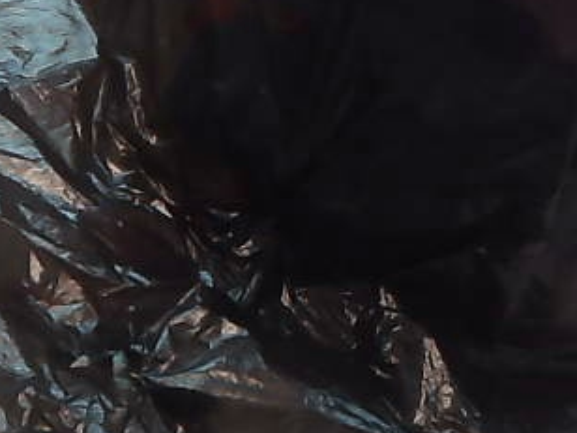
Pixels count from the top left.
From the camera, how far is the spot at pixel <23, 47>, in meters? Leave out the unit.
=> 0.272
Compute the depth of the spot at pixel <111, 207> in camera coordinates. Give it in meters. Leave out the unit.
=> 0.237
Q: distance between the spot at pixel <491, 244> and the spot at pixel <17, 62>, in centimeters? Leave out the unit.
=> 15.4
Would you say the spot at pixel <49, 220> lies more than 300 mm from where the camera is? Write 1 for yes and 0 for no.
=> 0
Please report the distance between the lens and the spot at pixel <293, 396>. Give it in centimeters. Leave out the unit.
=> 19.9
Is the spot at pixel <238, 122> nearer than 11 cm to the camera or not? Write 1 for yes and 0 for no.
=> 0
